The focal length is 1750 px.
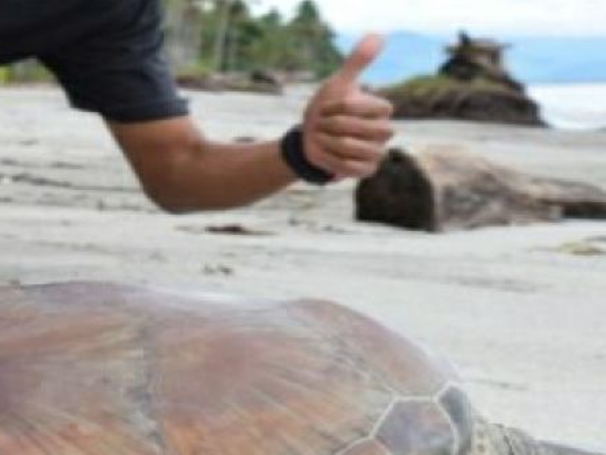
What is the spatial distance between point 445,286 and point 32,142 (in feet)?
14.0

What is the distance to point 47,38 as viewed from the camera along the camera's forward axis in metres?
3.71

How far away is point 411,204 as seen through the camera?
5735 mm

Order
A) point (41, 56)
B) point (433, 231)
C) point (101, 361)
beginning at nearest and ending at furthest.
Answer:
point (101, 361), point (41, 56), point (433, 231)

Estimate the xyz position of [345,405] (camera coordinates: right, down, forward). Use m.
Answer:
(0.04, 0.18, 1.76)

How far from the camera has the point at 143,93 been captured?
3828mm

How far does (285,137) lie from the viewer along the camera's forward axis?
3277 millimetres

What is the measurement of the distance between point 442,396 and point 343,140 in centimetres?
123

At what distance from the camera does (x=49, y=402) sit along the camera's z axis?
1.66m

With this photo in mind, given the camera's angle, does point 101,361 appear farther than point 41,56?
No

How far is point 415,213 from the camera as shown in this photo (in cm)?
572

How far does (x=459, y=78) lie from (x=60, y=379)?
50.6 feet

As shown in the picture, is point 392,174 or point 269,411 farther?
point 392,174

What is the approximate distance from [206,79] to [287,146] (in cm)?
1625

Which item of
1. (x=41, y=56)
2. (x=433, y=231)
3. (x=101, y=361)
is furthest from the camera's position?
(x=433, y=231)

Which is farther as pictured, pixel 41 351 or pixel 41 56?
pixel 41 56

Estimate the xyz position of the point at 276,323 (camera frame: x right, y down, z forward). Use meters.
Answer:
(-0.03, 0.10, 1.85)

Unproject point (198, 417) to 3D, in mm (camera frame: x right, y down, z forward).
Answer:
(-101, 182, 1691)

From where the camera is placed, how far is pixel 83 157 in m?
7.76

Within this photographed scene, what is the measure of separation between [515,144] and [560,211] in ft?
20.8

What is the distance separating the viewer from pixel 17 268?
4.02 meters

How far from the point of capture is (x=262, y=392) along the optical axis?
174cm

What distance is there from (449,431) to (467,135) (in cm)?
1182
